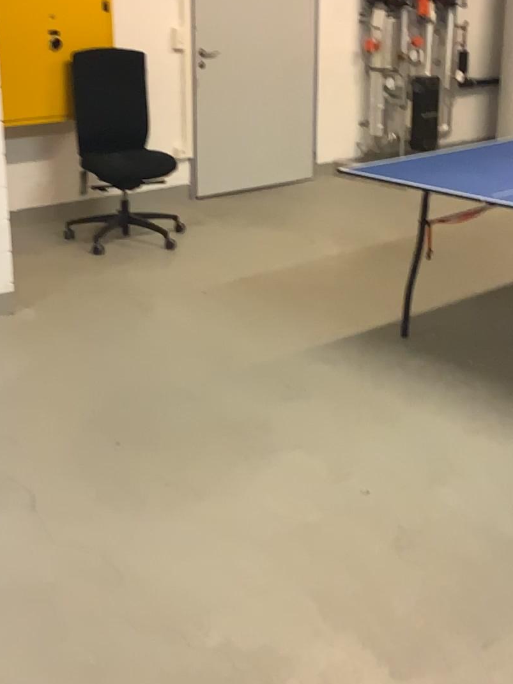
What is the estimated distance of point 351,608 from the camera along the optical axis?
262 centimetres

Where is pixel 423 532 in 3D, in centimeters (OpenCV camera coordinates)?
(48, 54, 296)

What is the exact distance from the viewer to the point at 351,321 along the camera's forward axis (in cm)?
466

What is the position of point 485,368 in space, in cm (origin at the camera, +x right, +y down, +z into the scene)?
(93, 11, 413)

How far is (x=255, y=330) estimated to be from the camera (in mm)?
4540

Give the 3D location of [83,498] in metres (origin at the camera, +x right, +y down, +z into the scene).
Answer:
(-0.52, 0.47, 3.14)

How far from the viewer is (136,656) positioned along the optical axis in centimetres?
246

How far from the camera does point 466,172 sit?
4056 mm

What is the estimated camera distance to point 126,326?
4575mm

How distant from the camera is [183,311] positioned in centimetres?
476

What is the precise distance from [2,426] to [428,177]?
1.88 meters

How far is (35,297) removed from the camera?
16.1 feet

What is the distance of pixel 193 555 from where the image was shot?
285 centimetres
